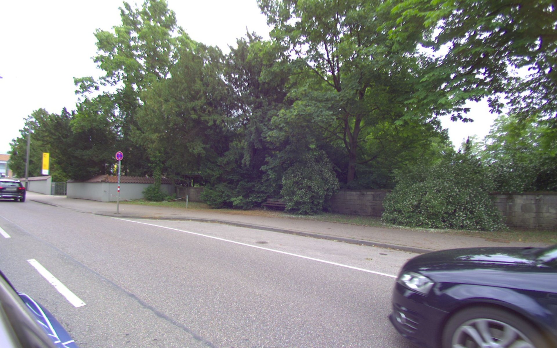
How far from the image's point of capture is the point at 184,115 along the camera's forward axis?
16.9m

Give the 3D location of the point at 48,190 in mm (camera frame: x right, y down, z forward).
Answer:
(-26185, 1959, 33503)

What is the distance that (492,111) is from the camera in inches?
430

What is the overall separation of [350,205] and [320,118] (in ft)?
21.6

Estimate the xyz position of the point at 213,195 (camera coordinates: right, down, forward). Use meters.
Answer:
(-3.58, 1.28, 17.16)

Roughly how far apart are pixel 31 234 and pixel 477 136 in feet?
282

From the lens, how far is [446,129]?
15305 millimetres

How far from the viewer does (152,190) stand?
2356 centimetres

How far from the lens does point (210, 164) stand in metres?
17.3

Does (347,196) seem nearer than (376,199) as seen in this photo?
No

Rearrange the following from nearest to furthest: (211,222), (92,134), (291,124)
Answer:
(291,124), (211,222), (92,134)

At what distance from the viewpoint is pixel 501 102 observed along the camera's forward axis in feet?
35.8

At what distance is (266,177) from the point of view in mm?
17176

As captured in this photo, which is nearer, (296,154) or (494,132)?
(296,154)

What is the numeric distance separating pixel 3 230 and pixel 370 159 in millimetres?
16333

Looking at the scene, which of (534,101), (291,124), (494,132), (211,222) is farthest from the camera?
(494,132)

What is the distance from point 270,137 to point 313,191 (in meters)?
3.48

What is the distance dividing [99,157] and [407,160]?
866 inches

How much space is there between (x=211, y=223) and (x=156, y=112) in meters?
7.60

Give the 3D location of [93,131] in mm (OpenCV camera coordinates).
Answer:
(-14358, -3236, 22997)

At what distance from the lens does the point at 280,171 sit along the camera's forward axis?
14007 mm

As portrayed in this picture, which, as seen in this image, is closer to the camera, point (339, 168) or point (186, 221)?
point (186, 221)

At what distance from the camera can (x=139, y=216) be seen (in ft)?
43.0
